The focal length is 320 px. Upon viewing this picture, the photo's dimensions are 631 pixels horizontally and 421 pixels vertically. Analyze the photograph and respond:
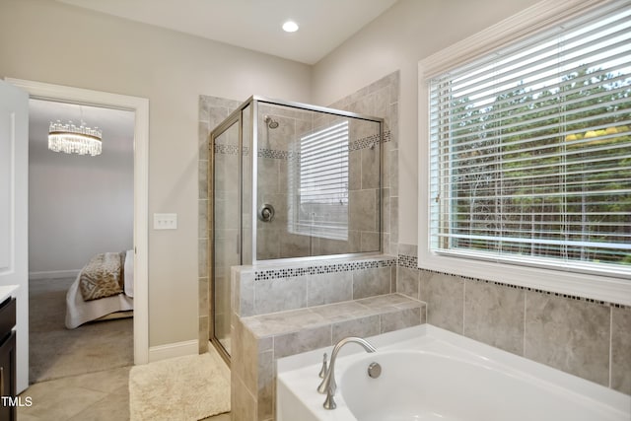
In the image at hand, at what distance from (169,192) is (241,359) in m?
1.56

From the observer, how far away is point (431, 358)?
179 centimetres

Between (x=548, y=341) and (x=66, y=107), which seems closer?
(x=548, y=341)

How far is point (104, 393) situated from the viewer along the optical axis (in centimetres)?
218

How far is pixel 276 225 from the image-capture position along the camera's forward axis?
223 centimetres

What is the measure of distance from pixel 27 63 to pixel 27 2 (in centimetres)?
43

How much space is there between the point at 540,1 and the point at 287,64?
7.32 feet

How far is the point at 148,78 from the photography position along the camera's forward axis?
2617 mm

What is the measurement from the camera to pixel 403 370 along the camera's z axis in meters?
1.79

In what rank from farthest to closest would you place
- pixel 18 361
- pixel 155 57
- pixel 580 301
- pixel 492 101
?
pixel 155 57, pixel 18 361, pixel 492 101, pixel 580 301

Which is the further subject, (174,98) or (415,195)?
(174,98)

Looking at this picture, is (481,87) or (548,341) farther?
(481,87)

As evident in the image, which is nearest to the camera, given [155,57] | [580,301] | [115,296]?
[580,301]

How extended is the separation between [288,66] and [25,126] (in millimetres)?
2199

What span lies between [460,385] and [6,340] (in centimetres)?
220

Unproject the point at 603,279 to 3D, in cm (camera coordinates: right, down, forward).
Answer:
(120, 29, 133)

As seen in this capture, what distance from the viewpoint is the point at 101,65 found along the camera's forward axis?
8.07 feet

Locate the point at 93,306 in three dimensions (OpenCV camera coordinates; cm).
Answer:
(-239, 103, 346)

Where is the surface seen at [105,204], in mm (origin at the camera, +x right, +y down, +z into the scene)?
(-3846, -108, 5867)

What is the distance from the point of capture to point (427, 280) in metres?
2.10

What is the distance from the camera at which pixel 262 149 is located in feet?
7.06

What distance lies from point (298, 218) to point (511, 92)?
152cm

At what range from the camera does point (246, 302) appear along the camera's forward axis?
1.84m
